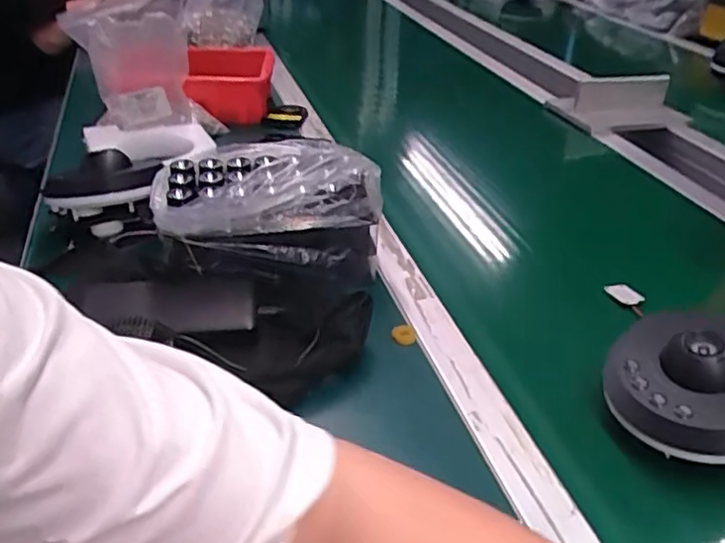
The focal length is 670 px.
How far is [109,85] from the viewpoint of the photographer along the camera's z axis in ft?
2.920

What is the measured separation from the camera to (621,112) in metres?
1.094

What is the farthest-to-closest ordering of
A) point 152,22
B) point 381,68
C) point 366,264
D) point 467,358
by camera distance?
1. point 381,68
2. point 152,22
3. point 366,264
4. point 467,358

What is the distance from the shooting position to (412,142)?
2.263 meters

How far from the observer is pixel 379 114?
2.465m

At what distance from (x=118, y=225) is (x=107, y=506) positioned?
0.507m

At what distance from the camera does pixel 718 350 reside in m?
0.469

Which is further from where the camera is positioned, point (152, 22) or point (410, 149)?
point (410, 149)

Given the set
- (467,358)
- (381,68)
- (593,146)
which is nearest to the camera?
(467,358)

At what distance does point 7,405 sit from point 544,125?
1163mm

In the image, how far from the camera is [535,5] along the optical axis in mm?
2050

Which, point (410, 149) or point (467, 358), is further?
point (410, 149)

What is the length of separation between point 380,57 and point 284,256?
5.801 feet

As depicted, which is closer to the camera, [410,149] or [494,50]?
[494,50]

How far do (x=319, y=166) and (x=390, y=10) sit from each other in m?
1.505

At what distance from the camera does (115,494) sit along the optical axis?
0.785 feet

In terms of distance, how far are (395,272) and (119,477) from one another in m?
0.473

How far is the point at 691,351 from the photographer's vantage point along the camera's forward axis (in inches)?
18.75

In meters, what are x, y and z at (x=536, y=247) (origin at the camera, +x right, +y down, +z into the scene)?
(0.296, -0.041, 1.144)

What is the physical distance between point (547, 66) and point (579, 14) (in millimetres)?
801

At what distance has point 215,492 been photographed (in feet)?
0.831

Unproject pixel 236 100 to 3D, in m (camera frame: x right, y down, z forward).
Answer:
(-0.198, -0.268, 1.053)

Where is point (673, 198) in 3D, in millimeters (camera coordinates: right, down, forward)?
(425, -100, 920)
